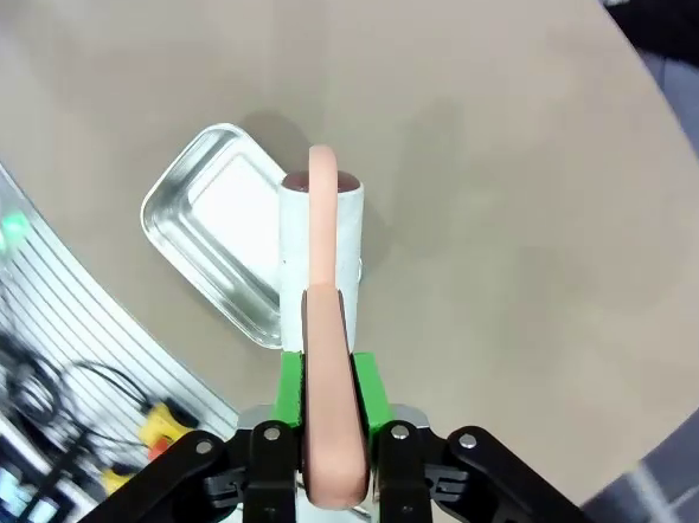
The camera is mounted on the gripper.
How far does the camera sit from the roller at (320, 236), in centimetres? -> Approximately 17.4 centimetres.
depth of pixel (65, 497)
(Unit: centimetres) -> About 70.5 centimetres.
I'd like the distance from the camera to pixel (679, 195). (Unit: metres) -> Roughly 0.370 metres from the viewpoint.
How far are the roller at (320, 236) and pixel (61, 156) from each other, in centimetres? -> They're about 38.4 centimetres apart.
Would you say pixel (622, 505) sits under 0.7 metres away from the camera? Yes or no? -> No.
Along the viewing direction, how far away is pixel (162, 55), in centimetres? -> 35.3 centimetres.
